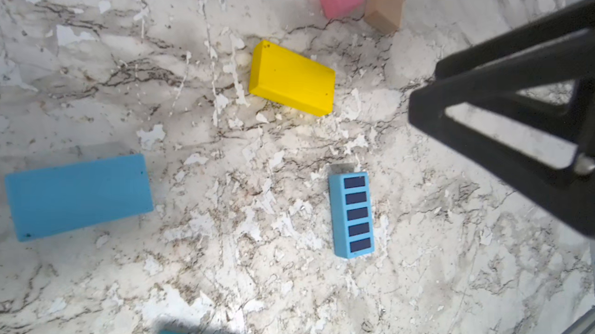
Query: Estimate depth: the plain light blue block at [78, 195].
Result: Approx. 14.8 cm
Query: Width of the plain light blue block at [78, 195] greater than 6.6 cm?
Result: Nope
